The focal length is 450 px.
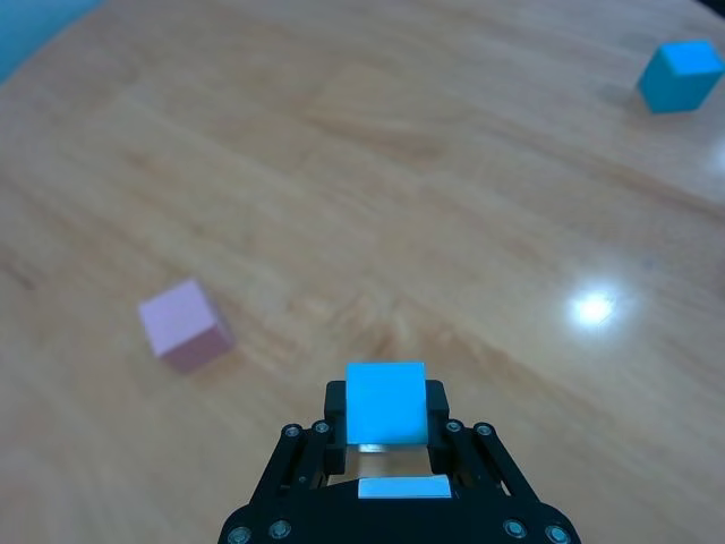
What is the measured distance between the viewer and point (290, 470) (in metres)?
0.131

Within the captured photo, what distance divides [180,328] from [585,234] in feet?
0.728

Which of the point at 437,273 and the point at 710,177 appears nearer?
the point at 437,273

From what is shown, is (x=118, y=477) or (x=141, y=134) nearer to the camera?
(x=118, y=477)

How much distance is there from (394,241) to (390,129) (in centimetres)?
9.1

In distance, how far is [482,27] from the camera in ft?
1.142

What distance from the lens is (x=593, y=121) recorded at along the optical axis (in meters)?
0.293

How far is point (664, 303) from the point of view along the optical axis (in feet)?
0.751

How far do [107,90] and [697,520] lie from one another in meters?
0.440

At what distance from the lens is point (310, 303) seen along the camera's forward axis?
9.47 inches

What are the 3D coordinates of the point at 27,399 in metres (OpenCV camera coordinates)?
(-0.166, 0.062, 0.222)

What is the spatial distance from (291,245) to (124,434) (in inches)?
5.06

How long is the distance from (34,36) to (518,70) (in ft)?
1.352

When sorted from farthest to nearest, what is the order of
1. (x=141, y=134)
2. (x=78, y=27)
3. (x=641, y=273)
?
1. (x=78, y=27)
2. (x=141, y=134)
3. (x=641, y=273)

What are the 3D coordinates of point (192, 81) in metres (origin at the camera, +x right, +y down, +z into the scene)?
(-0.126, -0.149, 0.336)

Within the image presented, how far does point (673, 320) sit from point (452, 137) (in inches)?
6.52

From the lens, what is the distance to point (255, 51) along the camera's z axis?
0.350 meters

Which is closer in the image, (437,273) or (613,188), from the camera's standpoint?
(437,273)

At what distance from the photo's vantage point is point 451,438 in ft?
0.467

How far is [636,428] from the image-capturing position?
200mm

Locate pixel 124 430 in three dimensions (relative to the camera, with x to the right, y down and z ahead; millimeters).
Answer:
(-112, 74, 212)

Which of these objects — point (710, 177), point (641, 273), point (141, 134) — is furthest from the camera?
point (141, 134)

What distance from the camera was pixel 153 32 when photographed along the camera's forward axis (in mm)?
371
